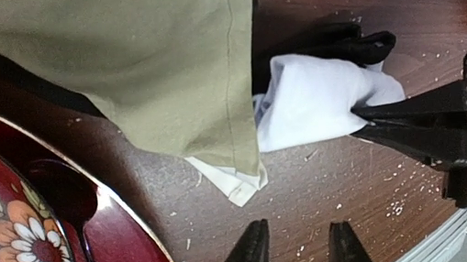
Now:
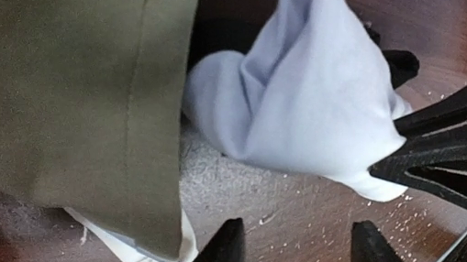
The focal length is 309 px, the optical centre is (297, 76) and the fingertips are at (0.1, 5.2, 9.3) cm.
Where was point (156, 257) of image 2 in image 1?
[247, 177]
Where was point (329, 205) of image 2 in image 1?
[353, 146]
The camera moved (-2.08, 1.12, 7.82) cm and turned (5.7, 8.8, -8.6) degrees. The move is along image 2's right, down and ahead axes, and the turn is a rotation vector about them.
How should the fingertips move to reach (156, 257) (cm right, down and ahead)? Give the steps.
Match in image 1: (247, 177)
Lens distortion: too large to triangulate
Depth by eye ≈ 7.7 cm
Right of the camera ≈ -4.3 cm
Down from the camera ≈ 5.6 cm
From the fingertips = (right, down, depth) - fingertips = (-4.3, 5.6, 7.7) - (0.1, 5.2, 9.3) = (-4.4, 0.4, -1.6) cm
Would closing now pinch that exact spot? maybe
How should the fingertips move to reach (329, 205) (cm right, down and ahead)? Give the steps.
Match in image 1: (353, 146)
Lens distortion: small
With the camera's turn undone = (353, 146) rotated by (-5.7, -8.8, 8.6) degrees = (292, 182)
Shift in x = 292 - 329 = -37 px
Pixels from centre = 292 - 297 = -5 px
Depth = (focal length × move right - pixels from centre × move ahead) / shift = (309 × (-2.08) - (-5) × 7.82) / (-37) = (-642.72 - (-39.1)) / (-37) = -603.62 / (-37) = 16.3 cm
Right of the camera ≈ 1.8 cm
Down from the camera ≈ 7.3 cm
From the fingertips = (right, down, depth) - fingertips = (1.8, 7.3, 16.3) - (0.1, 5.2, 9.3) = (1.7, 2.1, 7.0) cm
Would closing now pinch that exact spot? no
